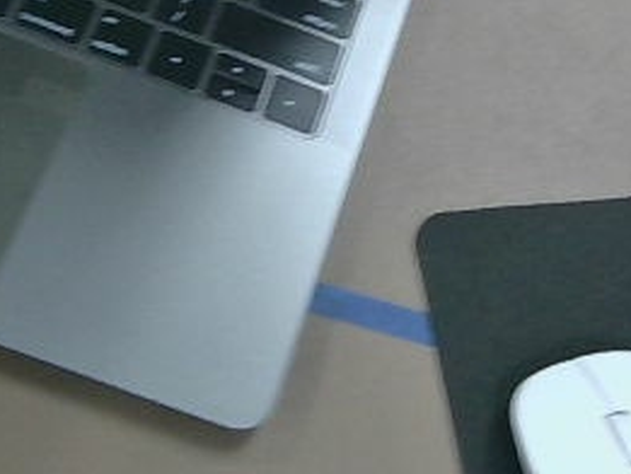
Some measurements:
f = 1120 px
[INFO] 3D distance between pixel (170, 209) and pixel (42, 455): 78 mm
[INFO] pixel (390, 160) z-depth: 345 mm
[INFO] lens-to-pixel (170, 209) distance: 332 mm
